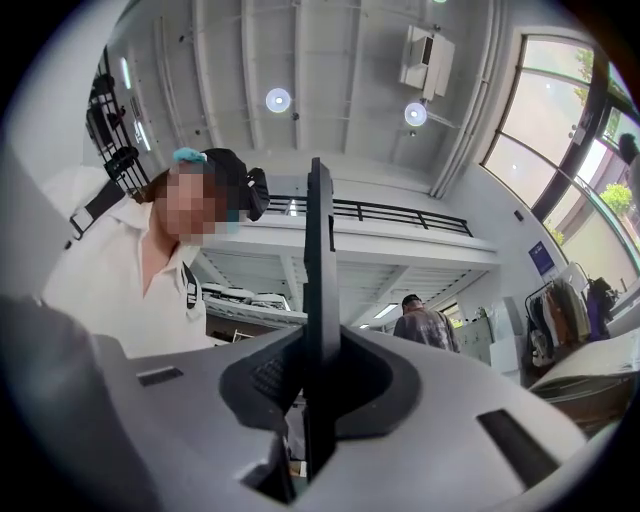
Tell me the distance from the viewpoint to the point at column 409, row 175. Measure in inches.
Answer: 149.7 inches or so.
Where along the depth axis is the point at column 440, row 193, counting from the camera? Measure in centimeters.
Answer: 335.3 centimeters, roughly.
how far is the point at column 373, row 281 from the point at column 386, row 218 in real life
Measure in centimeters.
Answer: About 130.5 centimeters apart.
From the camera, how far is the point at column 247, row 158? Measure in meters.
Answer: Maybe 4.358 meters.
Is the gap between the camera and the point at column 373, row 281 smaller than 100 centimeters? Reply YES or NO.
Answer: NO
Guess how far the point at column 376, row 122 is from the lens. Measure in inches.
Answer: Roughly 129.2 inches.
